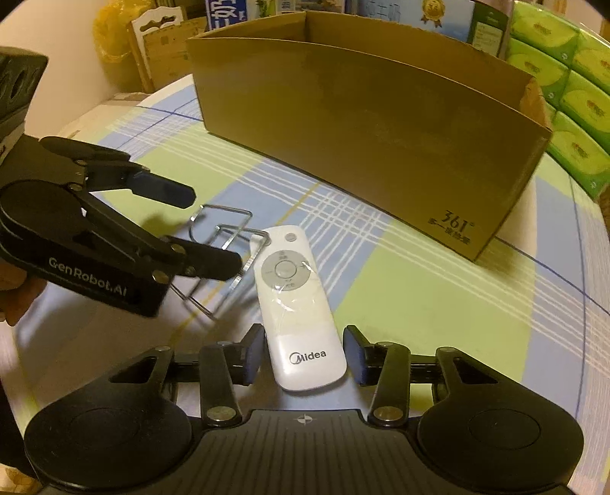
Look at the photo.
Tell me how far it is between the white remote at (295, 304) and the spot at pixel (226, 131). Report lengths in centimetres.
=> That's roughly 23.9 cm.
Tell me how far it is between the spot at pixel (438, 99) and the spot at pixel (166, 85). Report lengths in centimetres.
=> That's roughly 139.9 cm.
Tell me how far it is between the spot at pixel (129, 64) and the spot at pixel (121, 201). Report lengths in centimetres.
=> That's roughly 145.3 cm.
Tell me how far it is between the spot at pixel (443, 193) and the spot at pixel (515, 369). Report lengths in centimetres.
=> That's roughly 13.8 cm.
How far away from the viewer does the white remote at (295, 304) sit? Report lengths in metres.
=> The white remote at (295, 304) sits about 0.147 m away.
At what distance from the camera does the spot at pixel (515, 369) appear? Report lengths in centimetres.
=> 15.1 cm or so.
